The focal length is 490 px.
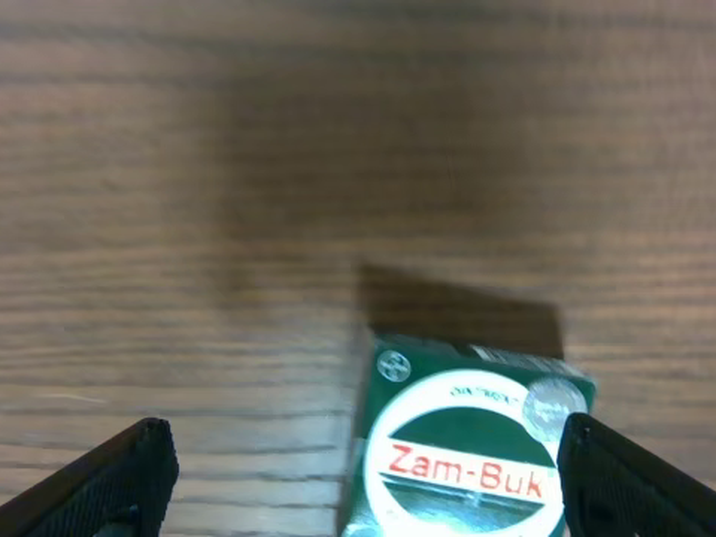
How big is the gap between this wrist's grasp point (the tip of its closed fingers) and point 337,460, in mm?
72

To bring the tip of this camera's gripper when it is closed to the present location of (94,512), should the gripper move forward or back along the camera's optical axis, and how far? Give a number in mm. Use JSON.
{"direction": "back", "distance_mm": 27}

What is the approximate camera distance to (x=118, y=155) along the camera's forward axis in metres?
0.159

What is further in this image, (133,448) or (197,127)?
(197,127)

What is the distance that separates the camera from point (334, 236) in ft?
0.516

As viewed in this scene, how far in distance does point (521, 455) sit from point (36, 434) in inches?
6.27

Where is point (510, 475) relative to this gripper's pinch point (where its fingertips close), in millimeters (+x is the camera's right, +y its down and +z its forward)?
(43, 22, 35)

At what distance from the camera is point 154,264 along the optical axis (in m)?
0.160

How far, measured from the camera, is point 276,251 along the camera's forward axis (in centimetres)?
15.8

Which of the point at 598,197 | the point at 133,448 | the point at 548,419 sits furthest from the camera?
the point at 598,197

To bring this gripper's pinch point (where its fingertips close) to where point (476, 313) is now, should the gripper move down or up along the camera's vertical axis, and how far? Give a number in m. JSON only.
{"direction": "up", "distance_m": 0.019}

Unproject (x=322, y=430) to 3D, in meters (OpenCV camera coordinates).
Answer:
(-0.012, 0.054, 0.160)

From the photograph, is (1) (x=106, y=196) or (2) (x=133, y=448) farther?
(1) (x=106, y=196)

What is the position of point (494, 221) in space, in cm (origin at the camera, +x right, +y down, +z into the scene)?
(4.3, -1.5, 15.5)

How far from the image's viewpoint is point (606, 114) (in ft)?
0.497

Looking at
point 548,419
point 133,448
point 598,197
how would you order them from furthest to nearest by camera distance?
point 598,197
point 548,419
point 133,448

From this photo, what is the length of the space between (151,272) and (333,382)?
0.232 ft

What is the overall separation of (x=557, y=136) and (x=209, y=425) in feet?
0.484

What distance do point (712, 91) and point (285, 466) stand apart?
7.14 inches

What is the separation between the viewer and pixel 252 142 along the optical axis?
15.7 cm

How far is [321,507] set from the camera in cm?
16.2

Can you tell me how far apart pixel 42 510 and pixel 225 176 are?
4.55 inches

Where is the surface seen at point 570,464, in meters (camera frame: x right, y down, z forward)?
(0.040, 0.037, 0.091)

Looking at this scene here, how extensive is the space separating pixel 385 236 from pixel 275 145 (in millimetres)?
46

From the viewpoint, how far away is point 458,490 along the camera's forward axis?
0.428 ft

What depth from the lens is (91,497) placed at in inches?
2.67

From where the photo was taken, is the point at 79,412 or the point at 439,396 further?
the point at 79,412
